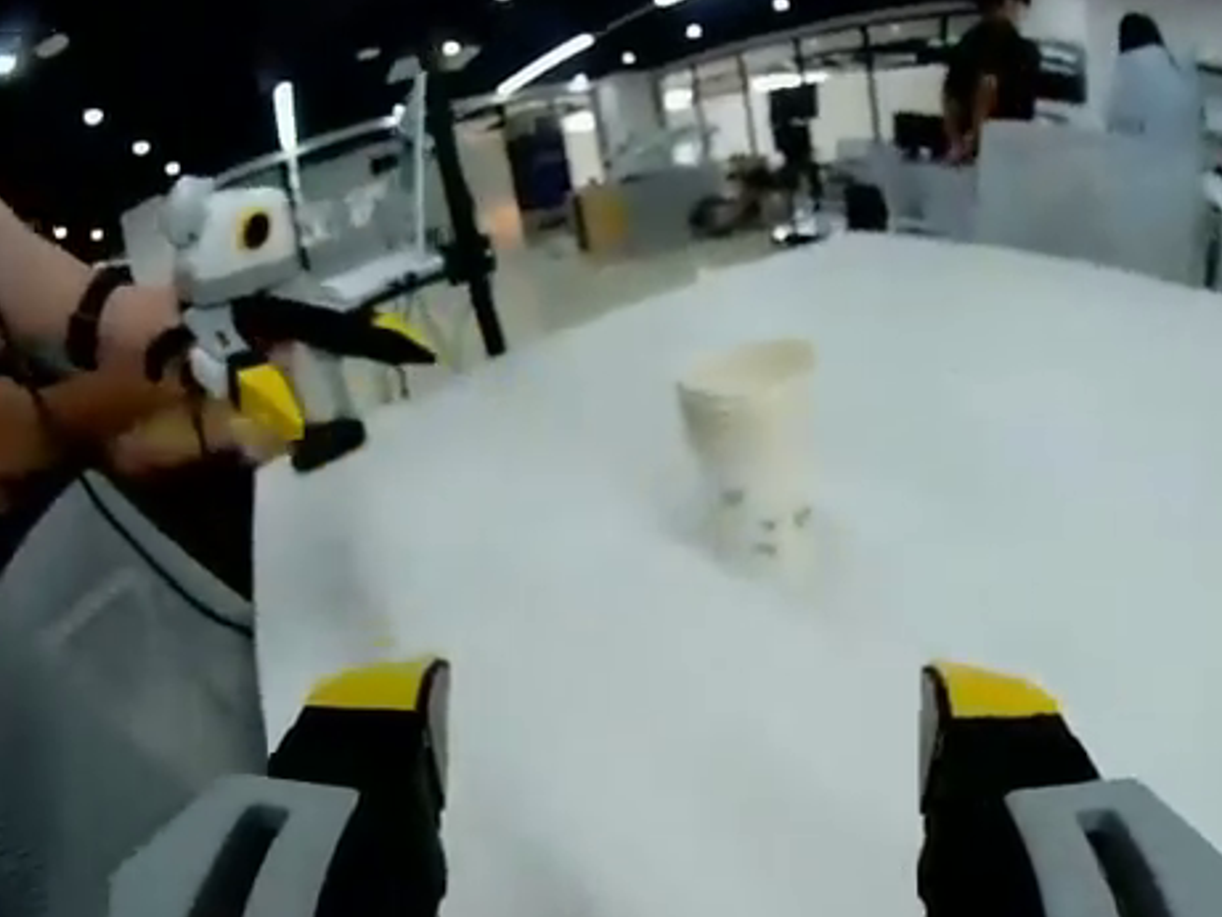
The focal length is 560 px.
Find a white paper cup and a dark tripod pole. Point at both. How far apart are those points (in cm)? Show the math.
White paper cup: at (751, 539), depth ≈ 30.3 cm
Dark tripod pole: at (470, 255), depth ≈ 78.9 cm
Difference in the image plane ≈ 47.7 cm
Depth difference = 78.9 − 30.3 = 48.6 cm
Distance = √(difference in the image plane² + depth difference²) = √(47.7² + 48.6²) = 68.1 cm
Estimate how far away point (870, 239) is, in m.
1.093
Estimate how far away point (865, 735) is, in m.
0.201
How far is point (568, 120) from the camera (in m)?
5.429
